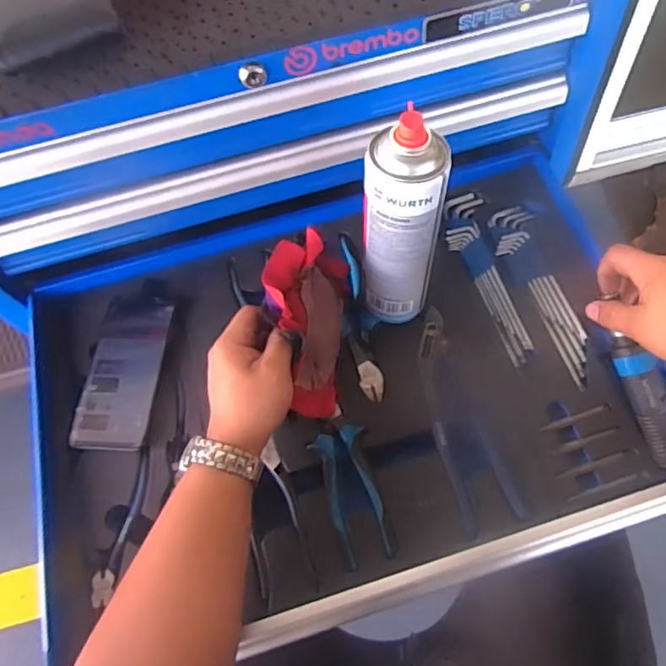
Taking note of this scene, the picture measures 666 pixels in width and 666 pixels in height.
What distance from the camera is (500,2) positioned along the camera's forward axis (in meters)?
0.454

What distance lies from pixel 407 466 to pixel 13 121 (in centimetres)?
42.0

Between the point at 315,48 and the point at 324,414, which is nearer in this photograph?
the point at 315,48

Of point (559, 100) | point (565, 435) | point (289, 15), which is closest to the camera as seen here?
point (289, 15)

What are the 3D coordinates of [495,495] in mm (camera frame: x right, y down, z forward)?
(147, 146, 497)

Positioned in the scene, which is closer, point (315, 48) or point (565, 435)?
point (315, 48)

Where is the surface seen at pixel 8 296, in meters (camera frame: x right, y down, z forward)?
(-0.331, -0.036, 0.612)

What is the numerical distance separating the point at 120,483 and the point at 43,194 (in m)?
0.287

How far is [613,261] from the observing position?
44.7 centimetres

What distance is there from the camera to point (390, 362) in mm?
567

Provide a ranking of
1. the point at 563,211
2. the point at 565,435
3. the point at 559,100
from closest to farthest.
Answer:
the point at 565,435
the point at 559,100
the point at 563,211

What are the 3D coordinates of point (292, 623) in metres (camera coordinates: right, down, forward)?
(-0.030, 0.229, 0.448)

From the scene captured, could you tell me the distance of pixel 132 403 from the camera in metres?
0.573

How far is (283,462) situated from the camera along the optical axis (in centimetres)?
53.9

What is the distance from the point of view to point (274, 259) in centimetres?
47.1

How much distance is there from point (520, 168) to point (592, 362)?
9.80 inches

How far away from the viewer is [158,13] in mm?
457

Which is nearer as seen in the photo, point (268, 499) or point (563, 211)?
point (268, 499)

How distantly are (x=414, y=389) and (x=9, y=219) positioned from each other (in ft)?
1.384

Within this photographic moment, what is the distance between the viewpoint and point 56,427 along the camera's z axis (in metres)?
0.587

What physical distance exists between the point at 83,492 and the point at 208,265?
0.841 feet

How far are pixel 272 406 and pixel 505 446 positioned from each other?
0.714 feet

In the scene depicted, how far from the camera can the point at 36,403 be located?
0.583 meters
